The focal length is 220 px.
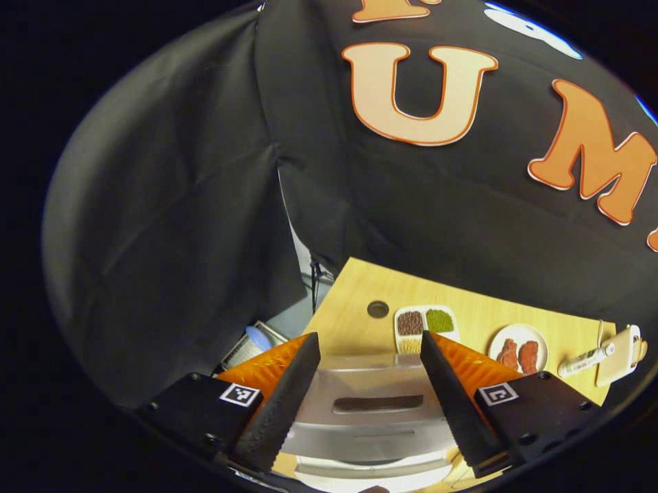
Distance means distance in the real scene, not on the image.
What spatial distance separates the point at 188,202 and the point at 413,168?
580mm

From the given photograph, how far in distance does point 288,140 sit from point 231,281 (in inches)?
22.87

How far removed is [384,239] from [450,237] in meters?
0.225

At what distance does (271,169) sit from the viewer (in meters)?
0.708

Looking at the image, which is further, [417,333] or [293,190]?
[293,190]

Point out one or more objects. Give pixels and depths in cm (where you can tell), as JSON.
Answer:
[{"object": "rice cooker", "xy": [368, 418]}, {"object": "counter", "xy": [484, 318], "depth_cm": 45.2}]

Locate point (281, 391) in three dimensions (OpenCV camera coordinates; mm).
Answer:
(-26, 74, 78)

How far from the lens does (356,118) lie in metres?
0.459

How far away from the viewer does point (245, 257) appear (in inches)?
30.43

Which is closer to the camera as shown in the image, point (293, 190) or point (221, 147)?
point (221, 147)

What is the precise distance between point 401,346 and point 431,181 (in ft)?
1.465

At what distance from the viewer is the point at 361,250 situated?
824 mm

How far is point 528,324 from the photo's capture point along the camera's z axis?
15.40 inches

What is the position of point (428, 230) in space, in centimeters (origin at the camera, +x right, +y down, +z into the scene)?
(27.0, -5.2, 55.5)

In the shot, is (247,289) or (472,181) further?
(247,289)

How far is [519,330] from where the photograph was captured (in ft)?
1.246

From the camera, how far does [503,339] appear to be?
382mm

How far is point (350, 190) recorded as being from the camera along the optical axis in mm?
646
